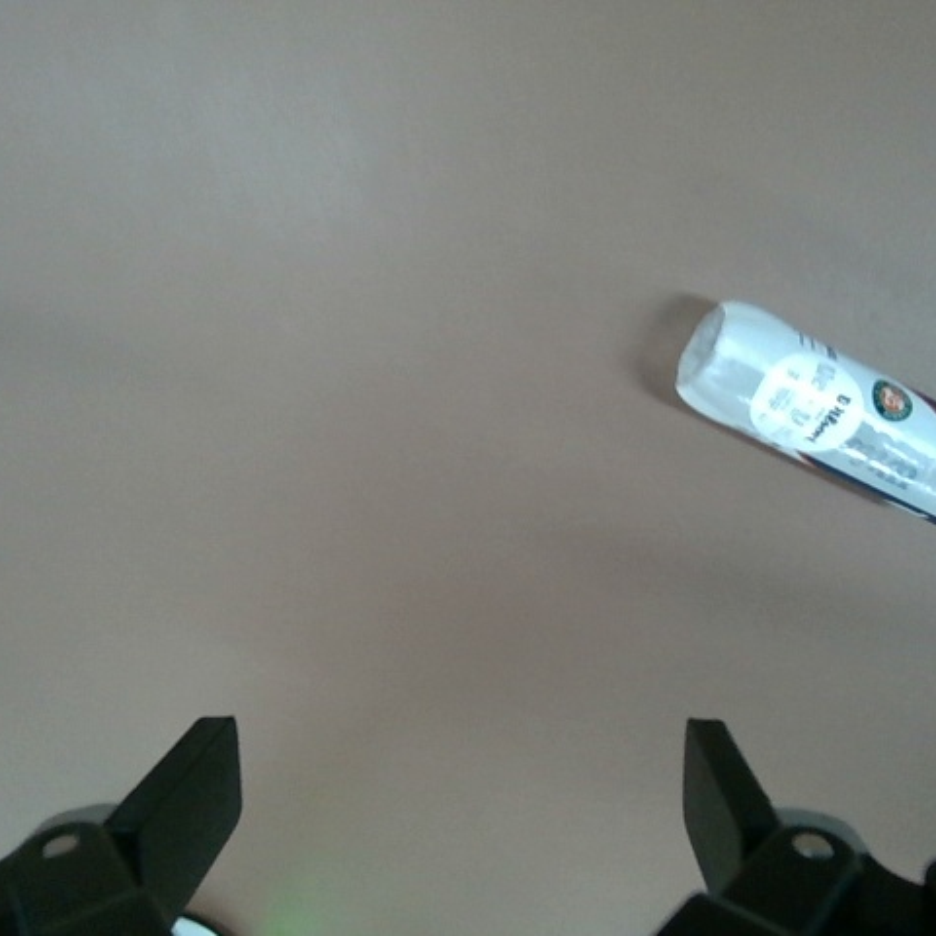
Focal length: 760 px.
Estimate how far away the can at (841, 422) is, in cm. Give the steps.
True size ~ 6.9 cm
Edge pixels: (819, 468), (869, 368)
Apparent size = sqrt((869 - 819)**2 + (468 - 368)**2) = 112 px
Depth = focal length * true size / apparent size = 760 * 6.9 / 112 = 46.8 cm
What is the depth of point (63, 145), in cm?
48.9
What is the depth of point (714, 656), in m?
0.594
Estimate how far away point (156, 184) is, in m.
0.496
